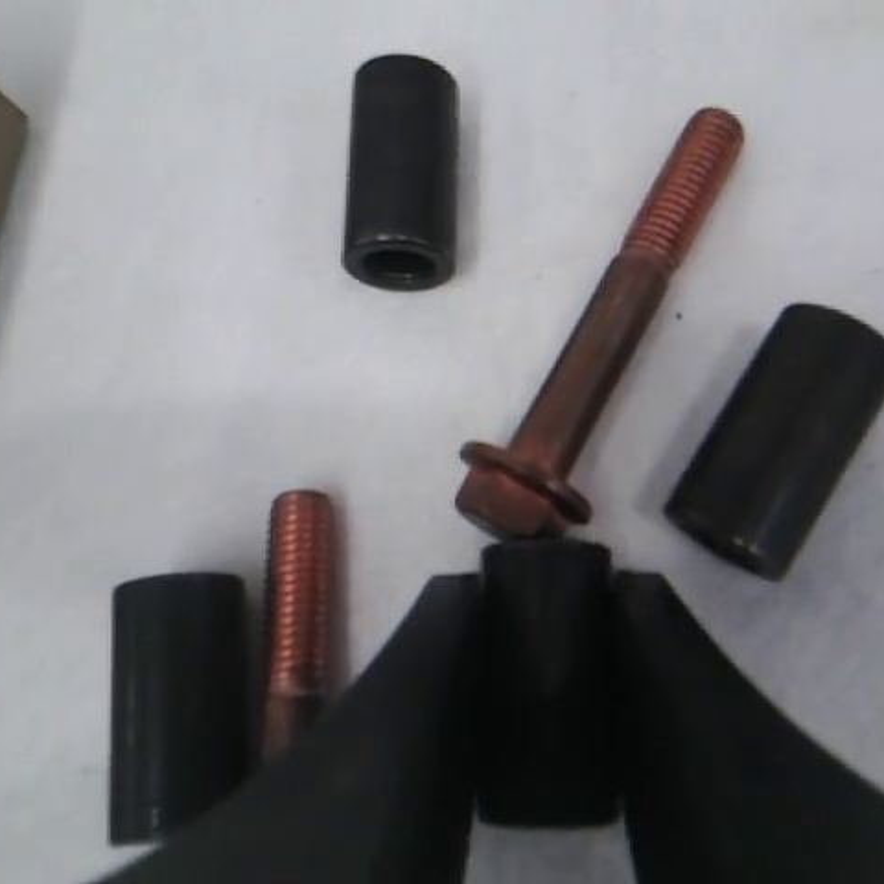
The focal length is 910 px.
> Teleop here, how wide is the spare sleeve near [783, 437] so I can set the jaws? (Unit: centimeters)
1.6 cm
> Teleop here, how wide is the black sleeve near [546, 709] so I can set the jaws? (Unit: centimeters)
1.5 cm
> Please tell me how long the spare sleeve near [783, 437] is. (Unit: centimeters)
3.4 cm
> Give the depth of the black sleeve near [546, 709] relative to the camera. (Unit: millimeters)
105 mm
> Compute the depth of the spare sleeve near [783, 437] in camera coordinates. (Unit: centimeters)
11.3 cm
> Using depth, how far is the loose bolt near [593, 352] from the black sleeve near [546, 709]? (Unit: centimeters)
4.7 cm
